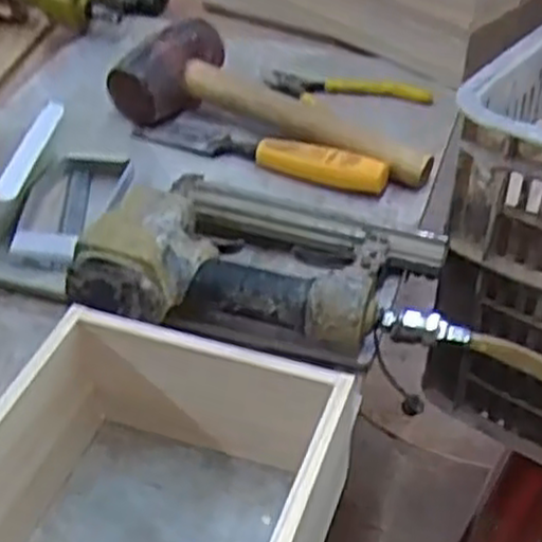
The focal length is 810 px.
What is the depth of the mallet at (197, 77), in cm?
70.0
